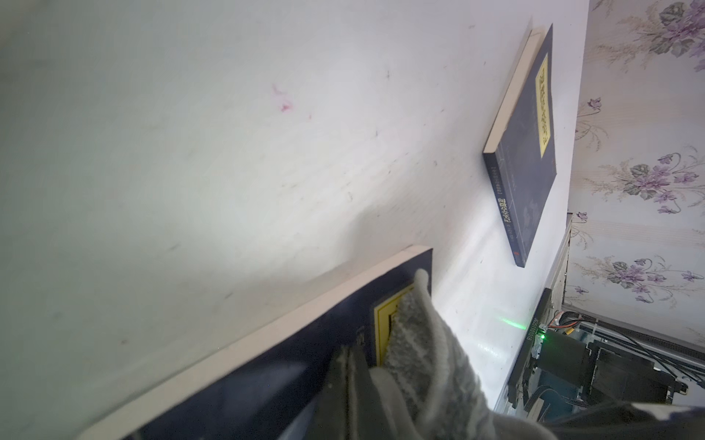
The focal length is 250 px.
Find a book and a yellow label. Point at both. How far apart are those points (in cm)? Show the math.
Book: at (520, 147), depth ≈ 20.1 cm
Yellow label: at (542, 77), depth ≈ 20.8 cm
Gap across the image ≈ 6.3 cm
Depth gap = 20.8 - 20.1 = 0.7 cm
Straight-line distance = √(gap across the image² + depth gap²) = √(6.3² + 0.7²) = 6.3 cm
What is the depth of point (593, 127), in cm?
49.9
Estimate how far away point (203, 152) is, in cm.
6.4
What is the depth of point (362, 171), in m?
0.10
